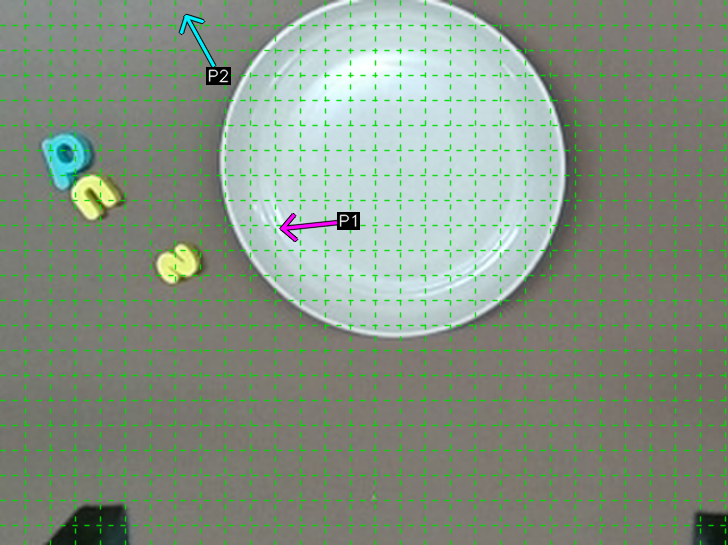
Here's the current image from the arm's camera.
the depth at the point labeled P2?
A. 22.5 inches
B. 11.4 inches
A.
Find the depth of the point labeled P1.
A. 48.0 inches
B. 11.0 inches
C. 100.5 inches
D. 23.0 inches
D.
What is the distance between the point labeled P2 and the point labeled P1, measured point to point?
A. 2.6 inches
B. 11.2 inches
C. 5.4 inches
C.
